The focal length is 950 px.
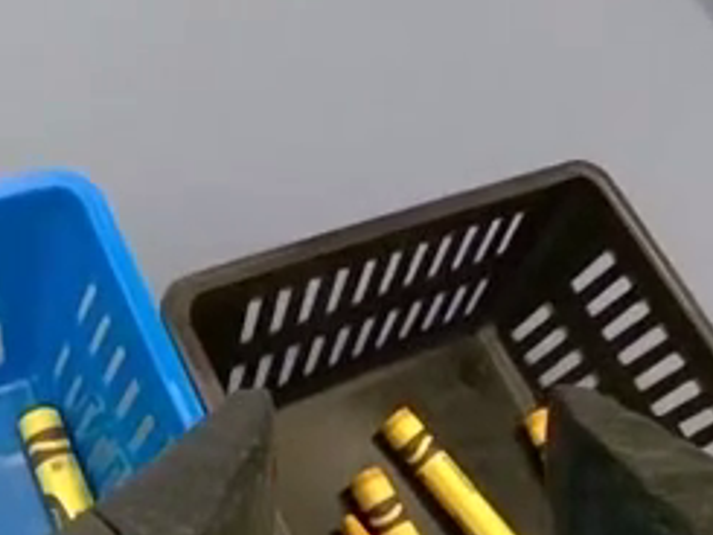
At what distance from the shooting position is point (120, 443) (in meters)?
0.18

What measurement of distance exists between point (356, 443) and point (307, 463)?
0.01 m

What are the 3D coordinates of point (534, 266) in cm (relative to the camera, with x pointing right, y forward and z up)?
(4.3, 23.3, 0.0)

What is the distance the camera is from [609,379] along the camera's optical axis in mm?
225

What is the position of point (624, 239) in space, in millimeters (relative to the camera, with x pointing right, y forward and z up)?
(60, 216, 6)

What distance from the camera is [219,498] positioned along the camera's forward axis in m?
0.08

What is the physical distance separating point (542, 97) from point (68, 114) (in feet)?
0.49

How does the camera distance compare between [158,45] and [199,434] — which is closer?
[199,434]

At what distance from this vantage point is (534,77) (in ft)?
1.02

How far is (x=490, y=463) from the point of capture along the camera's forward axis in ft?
0.76

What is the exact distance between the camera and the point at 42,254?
0.18m

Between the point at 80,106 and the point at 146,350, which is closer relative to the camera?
the point at 146,350

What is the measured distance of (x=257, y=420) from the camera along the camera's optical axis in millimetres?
95

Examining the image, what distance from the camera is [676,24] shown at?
351 millimetres

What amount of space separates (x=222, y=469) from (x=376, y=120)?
207 mm

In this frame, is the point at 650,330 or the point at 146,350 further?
the point at 650,330

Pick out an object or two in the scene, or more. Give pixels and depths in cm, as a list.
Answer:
- black tray (411, 289): 21.3 cm
